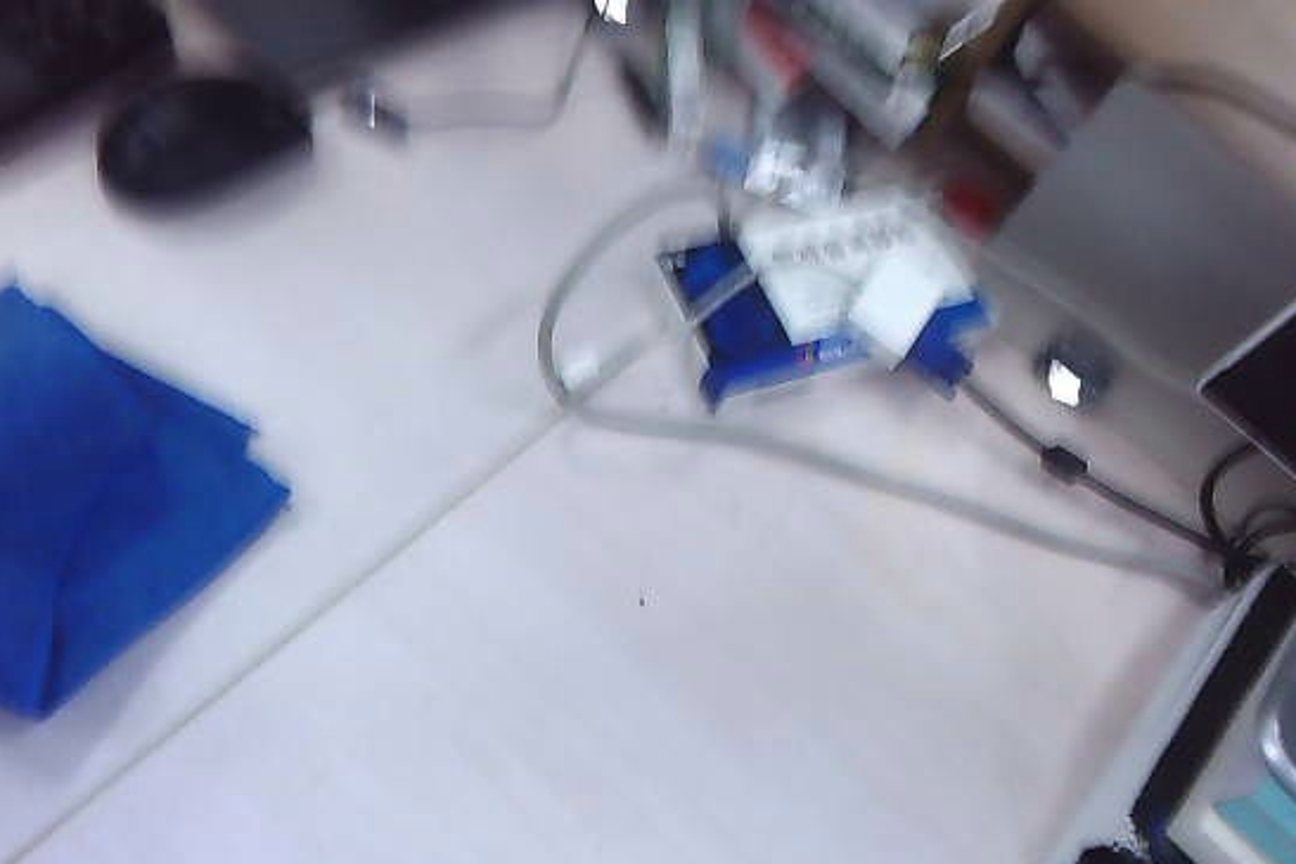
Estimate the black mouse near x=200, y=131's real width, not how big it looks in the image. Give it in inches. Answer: I'd put it at 2.3 in.
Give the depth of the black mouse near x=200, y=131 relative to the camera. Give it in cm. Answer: It's 53.7 cm away.
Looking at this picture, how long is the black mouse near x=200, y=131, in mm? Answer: 110 mm, roughly.
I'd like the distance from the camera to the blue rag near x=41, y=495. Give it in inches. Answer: Looks like 16.8 in.
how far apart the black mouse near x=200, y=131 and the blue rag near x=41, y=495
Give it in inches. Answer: It comes to 8.6 in.
